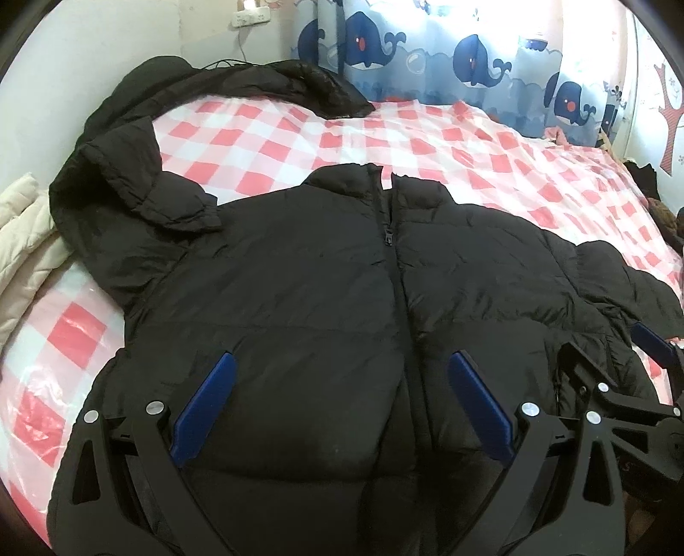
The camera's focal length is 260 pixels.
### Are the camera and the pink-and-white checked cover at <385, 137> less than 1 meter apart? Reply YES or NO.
YES

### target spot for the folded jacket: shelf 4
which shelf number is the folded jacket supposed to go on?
shelf 4

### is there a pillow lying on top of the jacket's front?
no, nothing like a pillow is lying on the jacket's front.

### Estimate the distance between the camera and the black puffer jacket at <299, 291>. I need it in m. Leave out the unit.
0.230

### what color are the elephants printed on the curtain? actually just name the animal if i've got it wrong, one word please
whales

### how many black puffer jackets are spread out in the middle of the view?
there is one jacket spread out.

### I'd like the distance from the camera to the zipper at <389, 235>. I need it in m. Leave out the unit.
0.340

